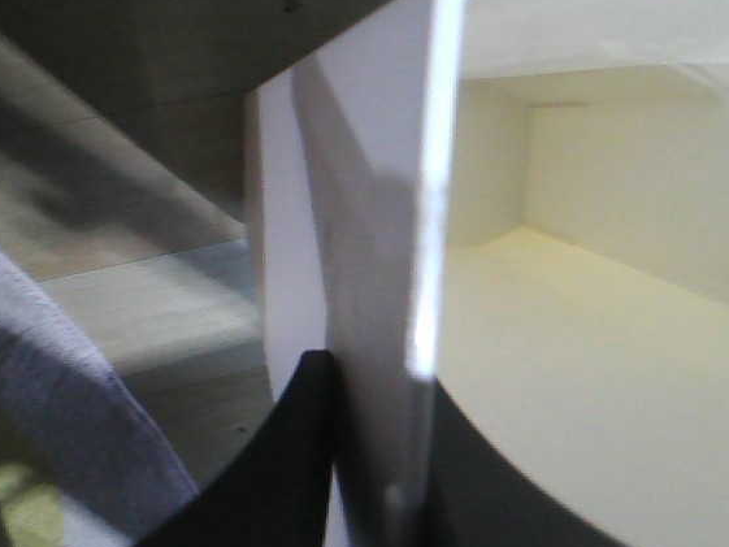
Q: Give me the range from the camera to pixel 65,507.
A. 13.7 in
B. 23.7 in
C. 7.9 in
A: B
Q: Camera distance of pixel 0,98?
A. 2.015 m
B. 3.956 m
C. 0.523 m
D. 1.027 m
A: C
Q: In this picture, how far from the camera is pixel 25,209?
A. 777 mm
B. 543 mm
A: B
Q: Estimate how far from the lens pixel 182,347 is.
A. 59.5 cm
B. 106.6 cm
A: A
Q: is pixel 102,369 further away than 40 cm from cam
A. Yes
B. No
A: A
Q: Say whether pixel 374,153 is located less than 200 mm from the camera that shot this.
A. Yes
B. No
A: A
